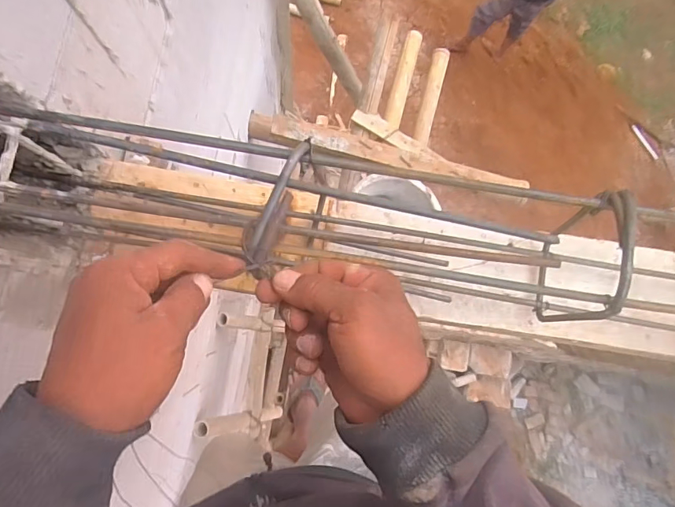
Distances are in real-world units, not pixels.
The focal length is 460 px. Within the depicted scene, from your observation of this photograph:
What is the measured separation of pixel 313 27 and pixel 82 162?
43.46 inches

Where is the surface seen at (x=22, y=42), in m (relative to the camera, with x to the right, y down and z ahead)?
(-0.232, -0.155, 0.340)

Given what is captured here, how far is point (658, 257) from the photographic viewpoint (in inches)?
20.51

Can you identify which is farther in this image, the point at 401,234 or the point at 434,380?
the point at 401,234

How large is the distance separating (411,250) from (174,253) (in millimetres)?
296

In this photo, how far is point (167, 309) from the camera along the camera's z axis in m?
0.24

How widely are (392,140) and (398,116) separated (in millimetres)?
83

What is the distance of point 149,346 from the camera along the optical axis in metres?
0.22

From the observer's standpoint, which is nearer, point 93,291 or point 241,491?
point 93,291

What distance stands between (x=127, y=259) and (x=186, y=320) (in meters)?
0.04

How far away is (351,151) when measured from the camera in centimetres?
126.0

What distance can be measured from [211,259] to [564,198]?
0.24 meters

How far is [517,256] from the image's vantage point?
1.640ft

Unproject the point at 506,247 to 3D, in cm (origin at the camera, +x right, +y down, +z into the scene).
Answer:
(18.3, -0.6, 50.3)

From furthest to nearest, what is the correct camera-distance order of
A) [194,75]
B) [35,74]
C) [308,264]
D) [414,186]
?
[414,186]
[194,75]
[35,74]
[308,264]

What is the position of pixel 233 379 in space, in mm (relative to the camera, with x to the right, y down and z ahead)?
(-504, 610, 2237)

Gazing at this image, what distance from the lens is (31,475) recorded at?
0.19 meters

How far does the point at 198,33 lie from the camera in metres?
0.71

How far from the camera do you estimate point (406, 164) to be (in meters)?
1.27

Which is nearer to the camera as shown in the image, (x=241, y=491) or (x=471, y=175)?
(x=241, y=491)

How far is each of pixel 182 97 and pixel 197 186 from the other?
0.929 ft

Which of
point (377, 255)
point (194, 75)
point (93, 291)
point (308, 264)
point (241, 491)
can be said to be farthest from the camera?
point (194, 75)

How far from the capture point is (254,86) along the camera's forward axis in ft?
4.29
